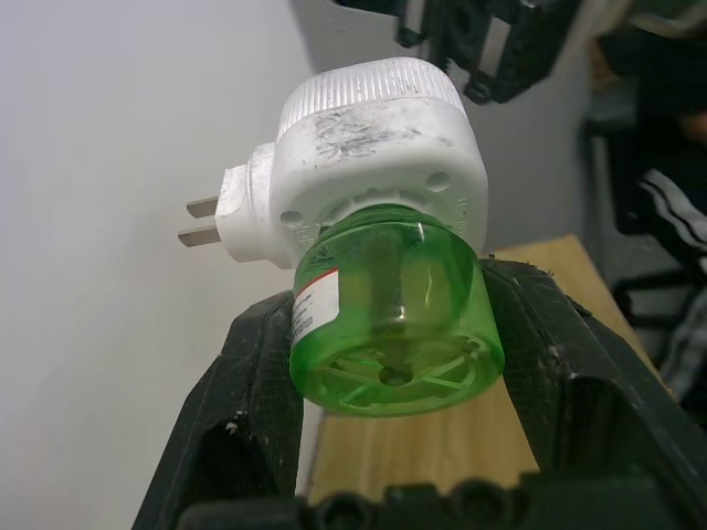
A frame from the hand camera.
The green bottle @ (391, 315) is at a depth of 2.7 in.
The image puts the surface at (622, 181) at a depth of 33.2 in.
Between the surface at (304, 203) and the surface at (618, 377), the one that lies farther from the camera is the surface at (304, 203).
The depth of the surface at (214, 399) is 2.6 in.
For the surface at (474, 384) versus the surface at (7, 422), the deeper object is the surface at (7, 422).
